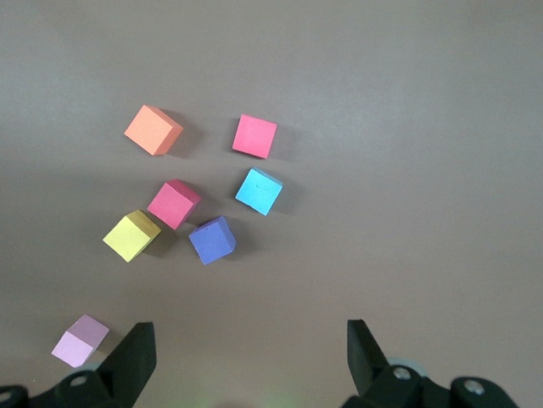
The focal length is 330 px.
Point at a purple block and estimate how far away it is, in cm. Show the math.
Position in the image: (81, 339)
Endpoints: (66, 331), (93, 350)
Size in pixels = √((93 - 66)² + (350 - 331)²) = 33 px
Actual size ≈ 6.1 cm
Distance from the camera = focal length × actual size / size in pixels = 330 × 6.1 / 33 = 61.0 cm
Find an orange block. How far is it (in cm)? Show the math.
Position in the image: (151, 129)
Endpoints: (135, 116), (171, 144)
Size in pixels = √((171 - 135)² + (144 - 116)²) = 46 px
Actual size ≈ 7.2 cm
Distance from the camera = focal length × actual size / size in pixels = 330 × 7.2 / 46 = 51.7 cm
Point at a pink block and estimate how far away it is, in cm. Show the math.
Position in the image: (174, 203)
Endpoints: (162, 219), (186, 186)
Size in pixels = √((186 - 162)² + (219 - 186)²) = 41 px
Actual size ≈ 7.4 cm
Distance from the camera = focal length × actual size / size in pixels = 330 × 7.4 / 41 = 59.6 cm
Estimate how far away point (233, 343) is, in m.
0.672
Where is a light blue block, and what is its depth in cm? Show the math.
Position in the image: (259, 191)
Endpoints: (250, 207), (268, 174)
Size in pixels = √((268 - 250)² + (207 - 174)²) = 38 px
Actual size ≈ 6.4 cm
Distance from the camera = focal length × actual size / size in pixels = 330 × 6.4 / 38 = 55.6 cm
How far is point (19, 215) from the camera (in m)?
0.633
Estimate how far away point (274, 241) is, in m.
0.631
